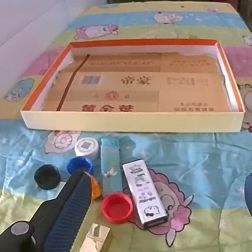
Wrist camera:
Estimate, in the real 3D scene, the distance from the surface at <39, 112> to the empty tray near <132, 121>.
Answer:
5.0 in
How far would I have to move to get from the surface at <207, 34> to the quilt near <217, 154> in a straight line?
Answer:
14.9 in
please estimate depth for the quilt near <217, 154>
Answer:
11.5 in
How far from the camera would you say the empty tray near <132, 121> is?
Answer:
12.8 in
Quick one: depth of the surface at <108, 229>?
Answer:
8.8 in
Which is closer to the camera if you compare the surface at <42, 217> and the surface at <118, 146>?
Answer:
the surface at <42, 217>
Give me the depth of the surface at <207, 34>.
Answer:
22.3 in
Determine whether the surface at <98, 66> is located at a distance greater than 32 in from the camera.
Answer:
no
